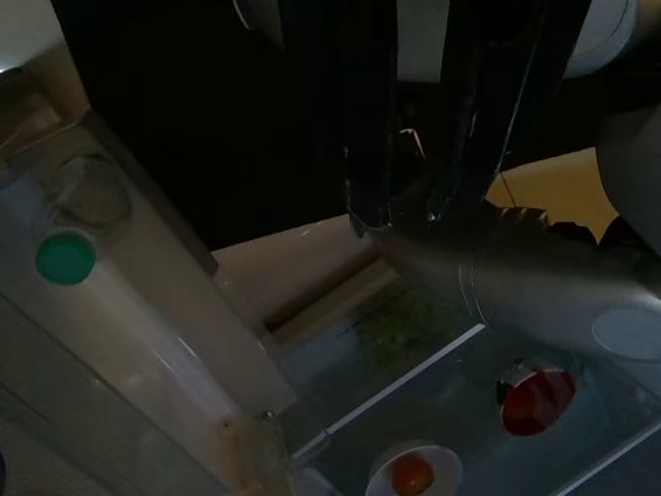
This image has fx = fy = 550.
closer to camera (the surface at (626, 7) vs the surface at (18, 34))	The surface at (626, 7).
estimated 3D distance, the surface at (281, 387) to the surface at (626, 7)	53.8 centimeters.
distance camera to the surface at (59, 88)	77.2 centimeters.
line length the surface at (59, 88) to the surface at (635, 76)	72.8 centimeters.
3D distance between the surface at (590, 55) and the surface at (18, 34)	72.8 centimeters.
